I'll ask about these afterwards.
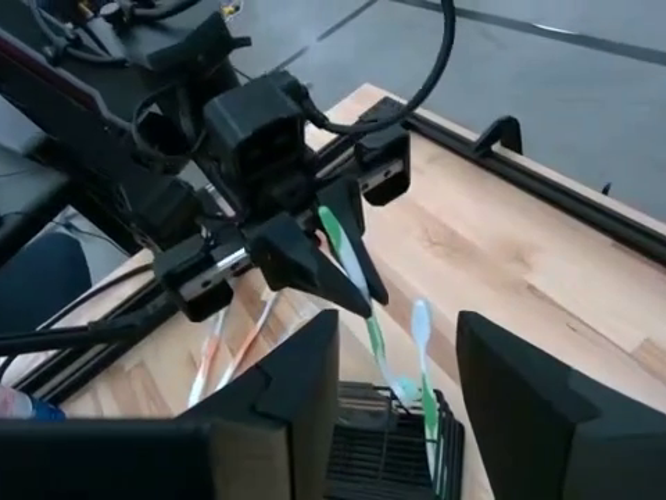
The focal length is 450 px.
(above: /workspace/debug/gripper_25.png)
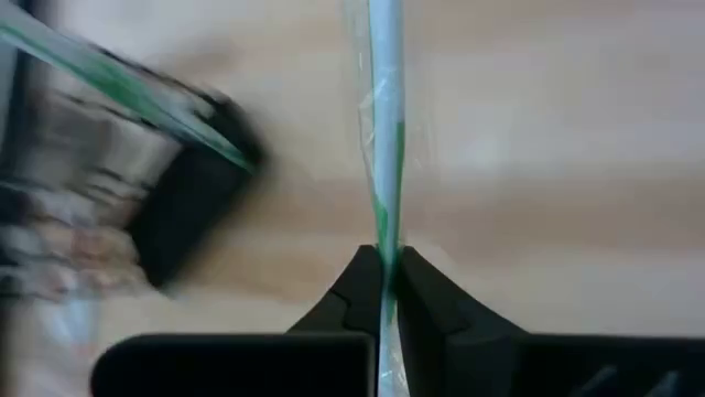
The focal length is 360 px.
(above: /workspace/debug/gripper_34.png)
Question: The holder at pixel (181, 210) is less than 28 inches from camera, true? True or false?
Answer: true

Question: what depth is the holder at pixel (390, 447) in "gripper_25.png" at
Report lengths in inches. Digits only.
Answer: 16.4

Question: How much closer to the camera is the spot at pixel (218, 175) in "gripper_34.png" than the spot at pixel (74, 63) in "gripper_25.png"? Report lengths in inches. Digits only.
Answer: 3.7

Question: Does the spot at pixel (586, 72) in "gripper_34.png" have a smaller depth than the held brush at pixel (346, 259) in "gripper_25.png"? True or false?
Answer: true

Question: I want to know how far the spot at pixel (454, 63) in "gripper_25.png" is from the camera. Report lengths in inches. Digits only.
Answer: 90.6

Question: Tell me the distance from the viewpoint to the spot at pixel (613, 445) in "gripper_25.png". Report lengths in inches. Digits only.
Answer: 1.9

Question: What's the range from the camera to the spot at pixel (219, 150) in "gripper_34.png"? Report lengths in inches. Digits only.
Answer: 10.1

